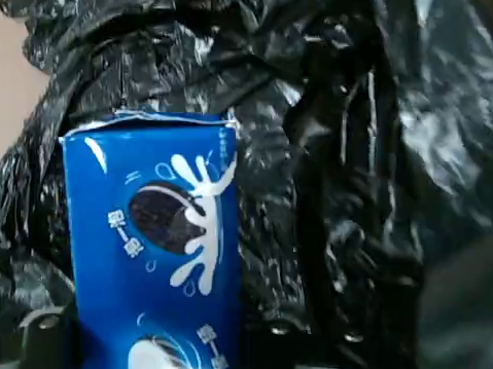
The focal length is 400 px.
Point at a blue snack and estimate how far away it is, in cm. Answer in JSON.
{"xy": [150, 246], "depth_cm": 10.0}
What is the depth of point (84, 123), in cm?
30.1
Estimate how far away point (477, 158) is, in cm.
11.1
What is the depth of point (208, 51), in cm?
23.9
